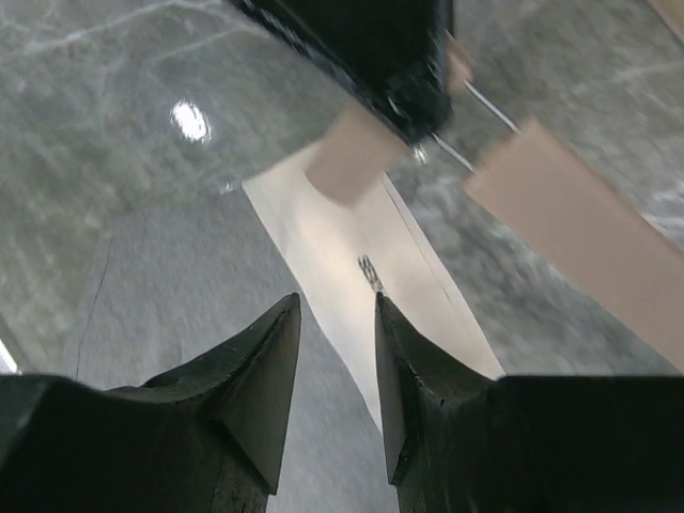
Of the underwear at (342, 246) and the surface at (409, 481), the shallower in depth is the surface at (409, 481).
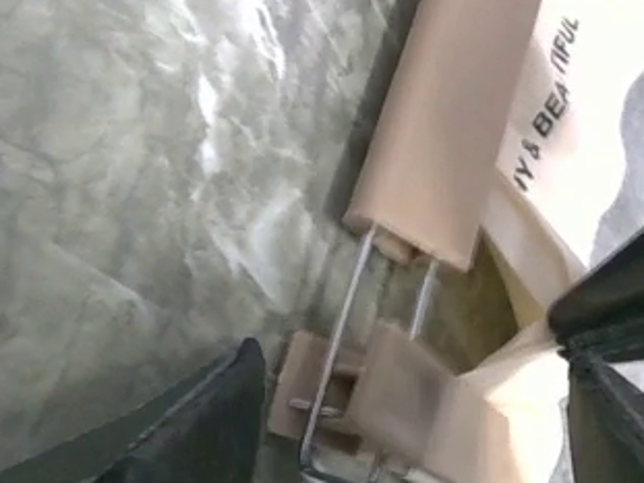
Of the pale beige fabric underwear at (605, 81) and the grey marbled counter at (36, 81), the shallower in depth is the grey marbled counter.
